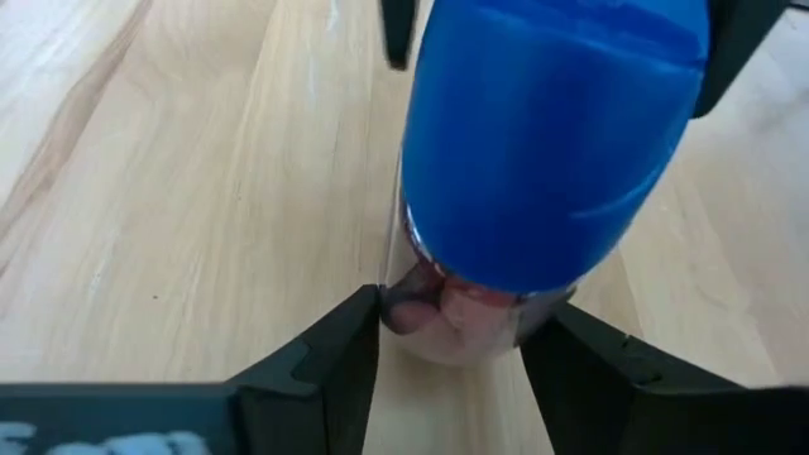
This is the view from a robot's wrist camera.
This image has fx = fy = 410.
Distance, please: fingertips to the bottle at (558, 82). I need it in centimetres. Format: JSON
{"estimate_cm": 7.0}
